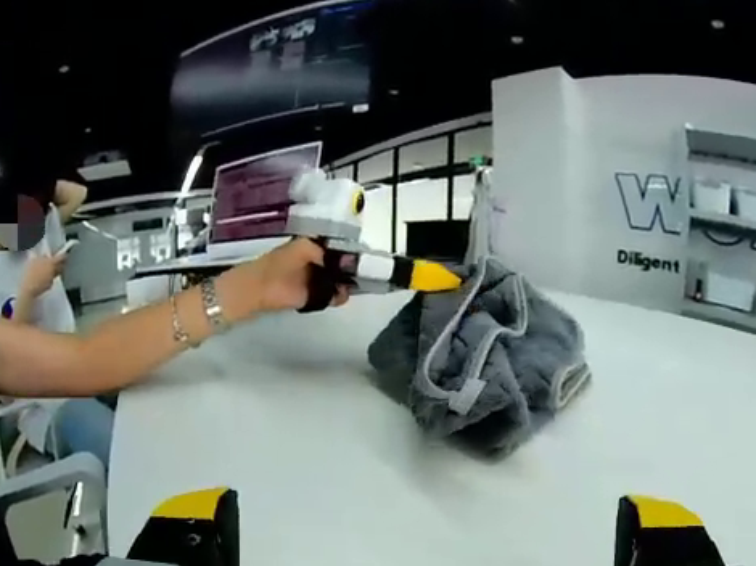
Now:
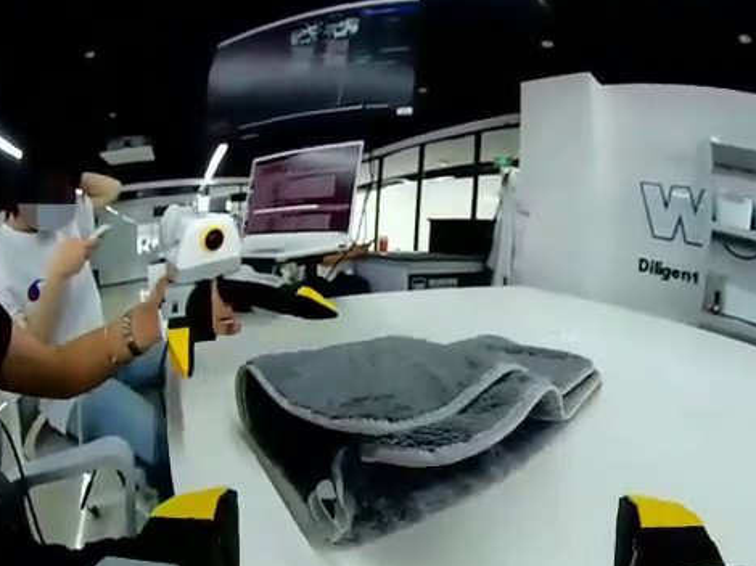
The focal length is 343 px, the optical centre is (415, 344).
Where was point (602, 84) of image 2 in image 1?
[574, 78]
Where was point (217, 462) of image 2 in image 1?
[150, 472]
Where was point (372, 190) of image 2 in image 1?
hidden
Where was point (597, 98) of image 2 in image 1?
[569, 92]
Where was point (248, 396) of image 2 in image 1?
moved
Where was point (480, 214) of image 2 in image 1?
[455, 214]
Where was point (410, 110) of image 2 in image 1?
[366, 106]
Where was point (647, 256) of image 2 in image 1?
[626, 247]
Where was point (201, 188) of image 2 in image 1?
[179, 201]
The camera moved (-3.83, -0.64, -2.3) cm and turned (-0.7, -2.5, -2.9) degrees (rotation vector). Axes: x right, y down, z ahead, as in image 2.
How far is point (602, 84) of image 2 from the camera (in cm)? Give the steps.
In image 1: (574, 78)
Lens distortion: too large to triangulate
Depth ≈ 197.0 cm
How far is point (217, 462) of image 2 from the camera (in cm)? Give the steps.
In image 1: (150, 472)
Lens distortion: too large to triangulate
Depth ≈ 19.9 cm
